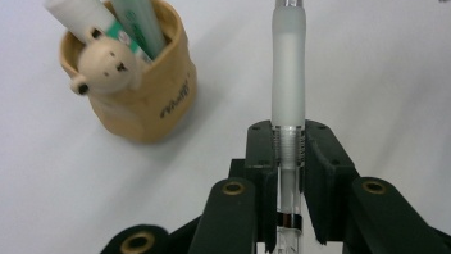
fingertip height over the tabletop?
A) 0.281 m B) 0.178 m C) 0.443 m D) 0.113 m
D
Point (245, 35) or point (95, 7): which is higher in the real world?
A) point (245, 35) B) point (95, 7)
B
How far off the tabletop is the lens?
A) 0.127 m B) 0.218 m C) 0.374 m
B
